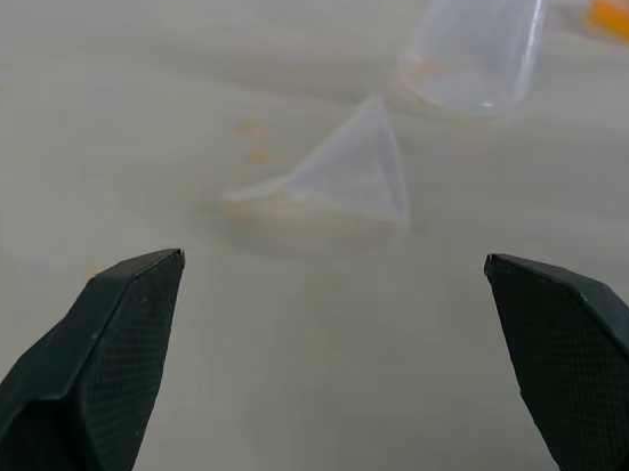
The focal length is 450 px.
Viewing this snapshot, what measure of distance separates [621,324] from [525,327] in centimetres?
2.1

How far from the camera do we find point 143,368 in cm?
7.5

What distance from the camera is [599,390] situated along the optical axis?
0.215 ft

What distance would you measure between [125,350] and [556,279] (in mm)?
72

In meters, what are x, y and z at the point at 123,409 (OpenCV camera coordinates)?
(-0.029, 0.027, 0.067)

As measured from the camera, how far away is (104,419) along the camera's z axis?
0.061 m

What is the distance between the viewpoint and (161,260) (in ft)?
0.288

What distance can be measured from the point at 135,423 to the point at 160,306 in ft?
0.072

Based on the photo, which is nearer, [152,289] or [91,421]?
[91,421]

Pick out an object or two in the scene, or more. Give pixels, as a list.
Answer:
- funnel (333,181)

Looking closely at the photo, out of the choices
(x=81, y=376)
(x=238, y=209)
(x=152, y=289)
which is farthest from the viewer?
(x=238, y=209)

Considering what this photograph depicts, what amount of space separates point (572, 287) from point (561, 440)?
25 millimetres

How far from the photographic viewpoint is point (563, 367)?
74 mm

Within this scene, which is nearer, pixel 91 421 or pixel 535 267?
pixel 91 421

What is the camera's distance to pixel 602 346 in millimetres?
66

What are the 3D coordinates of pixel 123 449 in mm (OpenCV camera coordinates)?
(-29, 33, 67)

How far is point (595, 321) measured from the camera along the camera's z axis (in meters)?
0.067

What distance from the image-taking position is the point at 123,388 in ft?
0.221
